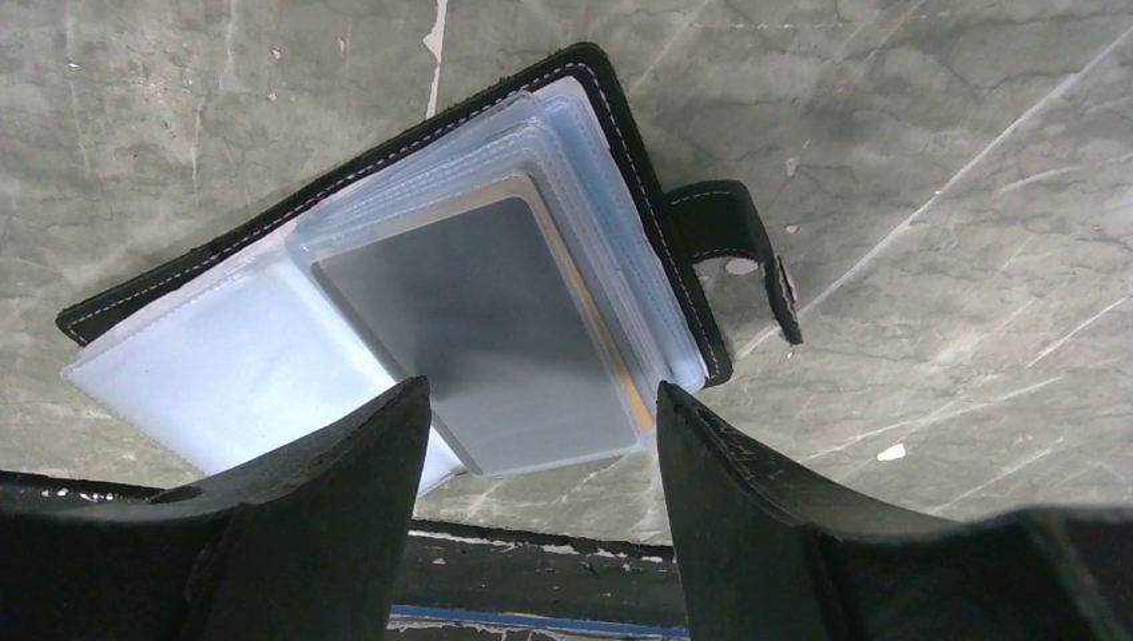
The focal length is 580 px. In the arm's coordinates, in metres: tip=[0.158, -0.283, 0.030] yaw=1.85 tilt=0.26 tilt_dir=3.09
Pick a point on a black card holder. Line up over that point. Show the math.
Black card holder: pixel (702, 223)
Going straight down, the gripper lands at: (540, 383)
Offset right in the picture: about 0.040 m
Offset up in the picture: about 0.038 m
Picture right, in the arm's axes = (cos(yaw), sin(yaw)) = (cos(1.85), sin(1.85)) = (-0.276, 0.961)
Picture up, in the arm's axes = (-sin(yaw), cos(yaw)) = (-0.961, -0.276)
Move = offset right * picture right + offset up * picture up = 0.040 * (-0.276, 0.961) + 0.038 * (-0.961, -0.276) = (-0.048, 0.028) m
Goal = tip + move = (0.158, -0.283) + (-0.048, 0.028) = (0.110, -0.255) m
Length of the move = sqrt((-0.048)^2 + 0.028^2) = 0.056 m
Lined up already (within 0.02 m)? 0.056 >= 0.02, so no
